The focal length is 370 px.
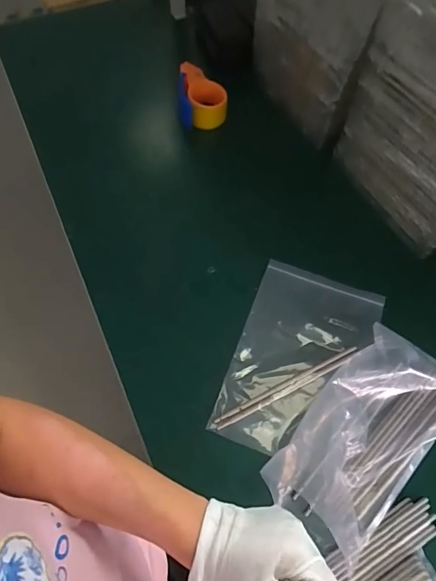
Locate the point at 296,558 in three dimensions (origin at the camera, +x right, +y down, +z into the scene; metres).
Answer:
(0.053, 0.180, 0.252)

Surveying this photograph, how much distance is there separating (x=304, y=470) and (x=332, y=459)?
4.0cm

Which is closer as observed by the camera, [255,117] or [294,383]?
[294,383]

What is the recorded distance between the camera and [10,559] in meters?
0.20

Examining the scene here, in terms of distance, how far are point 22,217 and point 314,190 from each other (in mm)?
1428

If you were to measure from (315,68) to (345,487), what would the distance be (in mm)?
661

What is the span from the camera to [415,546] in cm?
45.4

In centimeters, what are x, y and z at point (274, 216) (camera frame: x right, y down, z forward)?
(16.1, -21.1, 107.3)

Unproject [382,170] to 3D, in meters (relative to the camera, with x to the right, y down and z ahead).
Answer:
(0.268, -0.196, 0.612)

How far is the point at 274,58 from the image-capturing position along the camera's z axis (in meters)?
0.72

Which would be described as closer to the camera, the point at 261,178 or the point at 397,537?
the point at 397,537

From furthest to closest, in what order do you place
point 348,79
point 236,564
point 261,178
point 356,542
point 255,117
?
1. point 261,178
2. point 255,117
3. point 348,79
4. point 356,542
5. point 236,564

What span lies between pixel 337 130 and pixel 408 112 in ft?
0.59

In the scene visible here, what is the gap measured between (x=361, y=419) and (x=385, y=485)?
3.25 inches

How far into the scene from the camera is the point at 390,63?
53.4 centimetres

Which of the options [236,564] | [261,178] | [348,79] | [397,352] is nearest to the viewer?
[236,564]

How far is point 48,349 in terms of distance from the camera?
1635 mm

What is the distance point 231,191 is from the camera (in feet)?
3.34

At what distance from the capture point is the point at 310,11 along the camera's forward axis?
606 millimetres

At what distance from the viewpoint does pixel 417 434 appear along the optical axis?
497 mm

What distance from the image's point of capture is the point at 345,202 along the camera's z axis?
0.97 m

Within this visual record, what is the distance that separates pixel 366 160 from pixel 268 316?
329mm

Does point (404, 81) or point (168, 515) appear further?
point (404, 81)
